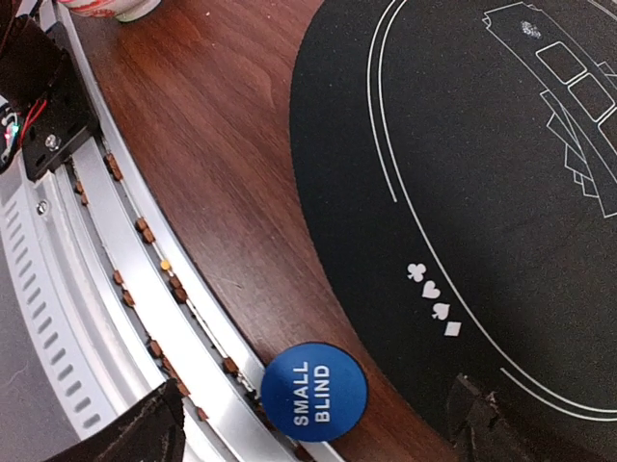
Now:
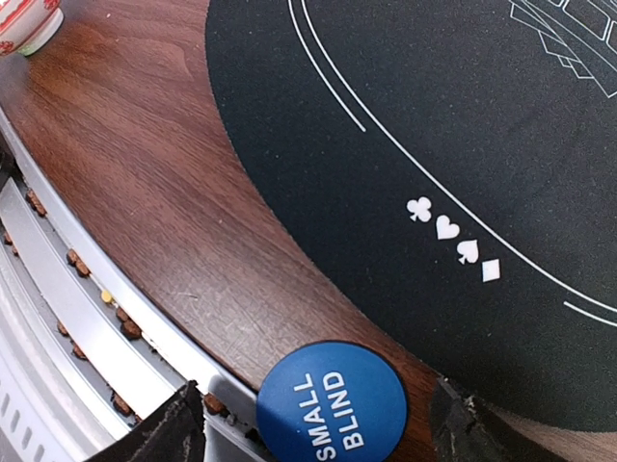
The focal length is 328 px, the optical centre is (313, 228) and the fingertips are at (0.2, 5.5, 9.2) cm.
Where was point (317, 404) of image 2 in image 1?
[306, 384]
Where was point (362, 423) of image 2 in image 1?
[332, 406]
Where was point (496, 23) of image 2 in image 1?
[532, 130]
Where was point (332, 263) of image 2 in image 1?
[344, 291]
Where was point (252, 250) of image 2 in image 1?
[290, 266]
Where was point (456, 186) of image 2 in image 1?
[448, 262]
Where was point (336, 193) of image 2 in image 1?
[361, 244]
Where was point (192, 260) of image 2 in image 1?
[244, 260]
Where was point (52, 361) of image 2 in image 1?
[103, 302]
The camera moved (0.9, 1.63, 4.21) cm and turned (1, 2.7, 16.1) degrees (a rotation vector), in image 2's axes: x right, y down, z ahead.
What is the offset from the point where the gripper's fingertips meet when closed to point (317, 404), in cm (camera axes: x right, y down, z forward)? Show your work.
Match in image 1: (306, 384)
Lens distortion: too large to triangulate
Depth by eye ~ 9.4 cm
Right of the camera ~ 0.1 cm
Down from the camera ~ 5.6 cm
From the fingertips = (right, down, depth) - fingertips = (0.1, 5.6, 9.4) - (0.2, 5.5, 9.2) = (-0.1, 0.1, 0.2) cm
Is that point where the fingertips would close? yes
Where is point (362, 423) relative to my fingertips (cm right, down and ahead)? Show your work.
Match in image 1: (332, 406)
Lens distortion: too large to triangulate
Depth by eye ~ 9.2 cm
Right of the camera ~ 1.6 cm
Down from the camera ~ 6.2 cm
From the fingertips = (right, down, depth) - fingertips = (1.6, 6.2, 9.2) - (0.2, 5.5, 9.2) = (1.4, 0.7, 0.0) cm
Is that point where the fingertips would close? yes
